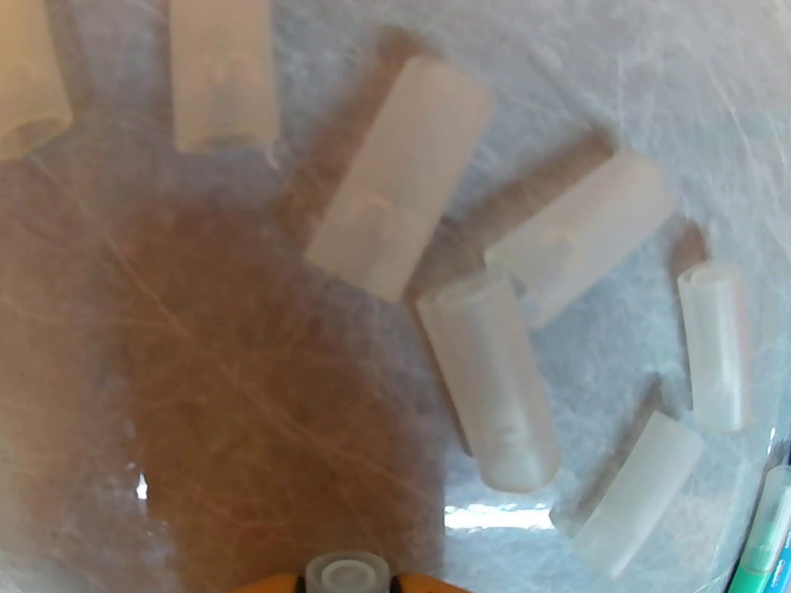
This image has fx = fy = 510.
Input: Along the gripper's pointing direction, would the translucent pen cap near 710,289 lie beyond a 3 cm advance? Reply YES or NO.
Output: NO
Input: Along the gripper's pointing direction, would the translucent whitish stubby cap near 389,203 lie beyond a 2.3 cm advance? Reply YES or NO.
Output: NO
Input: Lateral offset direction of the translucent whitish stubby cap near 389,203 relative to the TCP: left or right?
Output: right
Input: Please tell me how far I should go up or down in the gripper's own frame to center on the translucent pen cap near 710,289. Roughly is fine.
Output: up 5 cm
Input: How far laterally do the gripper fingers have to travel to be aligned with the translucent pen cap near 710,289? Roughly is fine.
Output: right 8 cm
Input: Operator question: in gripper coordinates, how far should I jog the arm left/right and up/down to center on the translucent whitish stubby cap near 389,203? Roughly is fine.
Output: right 1 cm; up 7 cm
